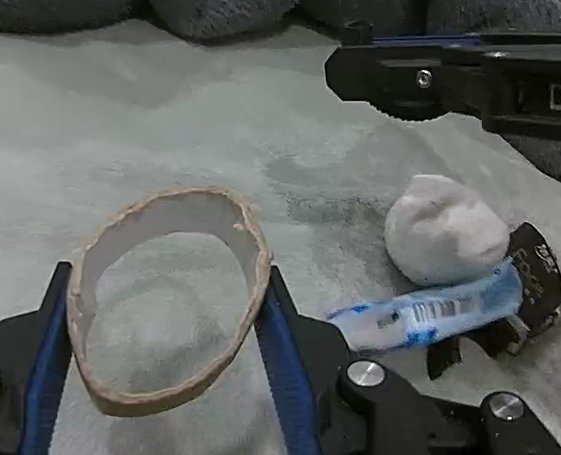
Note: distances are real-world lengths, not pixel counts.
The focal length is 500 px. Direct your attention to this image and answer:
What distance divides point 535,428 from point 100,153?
0.223 meters

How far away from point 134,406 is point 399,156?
10.25 inches

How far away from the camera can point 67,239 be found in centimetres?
19.8

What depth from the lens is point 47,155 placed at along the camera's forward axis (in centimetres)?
22.2

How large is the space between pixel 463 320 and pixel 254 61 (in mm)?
241

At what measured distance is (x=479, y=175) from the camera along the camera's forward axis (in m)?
0.339

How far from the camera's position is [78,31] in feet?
0.981

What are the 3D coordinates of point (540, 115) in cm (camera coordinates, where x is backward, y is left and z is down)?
(-10.6, -6.4, -2.3)

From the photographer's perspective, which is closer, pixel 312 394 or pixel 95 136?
pixel 312 394

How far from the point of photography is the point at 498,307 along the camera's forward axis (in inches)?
7.31

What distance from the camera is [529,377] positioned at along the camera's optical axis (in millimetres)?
232

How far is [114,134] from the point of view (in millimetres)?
246

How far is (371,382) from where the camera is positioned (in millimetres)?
81

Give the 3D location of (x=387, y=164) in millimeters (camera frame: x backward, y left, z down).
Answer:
(-306, -68, -37)

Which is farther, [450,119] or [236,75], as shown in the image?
[450,119]

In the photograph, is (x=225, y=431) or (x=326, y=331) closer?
(x=326, y=331)

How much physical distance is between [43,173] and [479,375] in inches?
9.19

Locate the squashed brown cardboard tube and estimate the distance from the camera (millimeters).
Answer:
(170, 304), 196 millimeters
